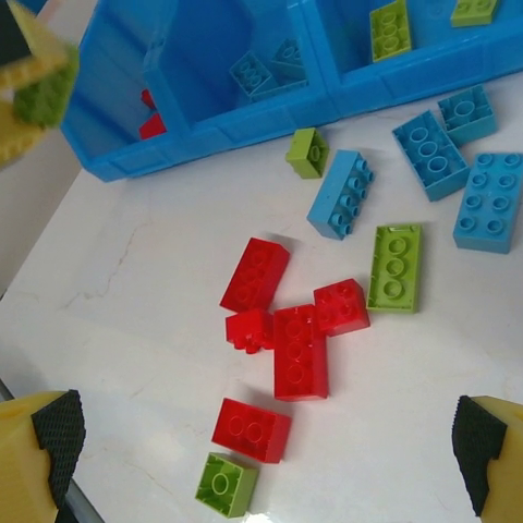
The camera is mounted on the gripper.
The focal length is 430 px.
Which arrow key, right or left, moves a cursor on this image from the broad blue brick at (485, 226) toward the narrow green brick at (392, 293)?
left
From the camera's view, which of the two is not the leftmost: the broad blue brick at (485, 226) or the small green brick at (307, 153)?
the broad blue brick
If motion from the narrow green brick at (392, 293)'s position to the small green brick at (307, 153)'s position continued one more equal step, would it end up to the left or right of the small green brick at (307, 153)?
left
